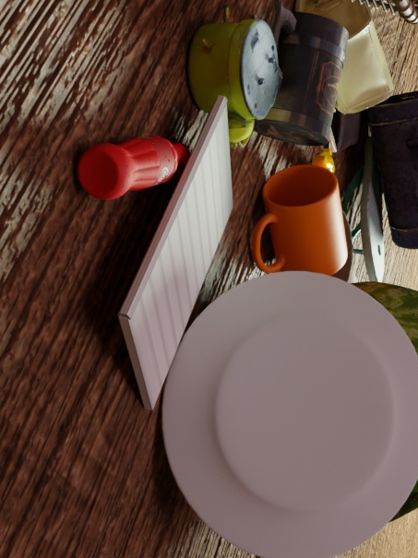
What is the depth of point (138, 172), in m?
0.58
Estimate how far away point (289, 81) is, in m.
0.87
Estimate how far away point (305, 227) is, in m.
0.84
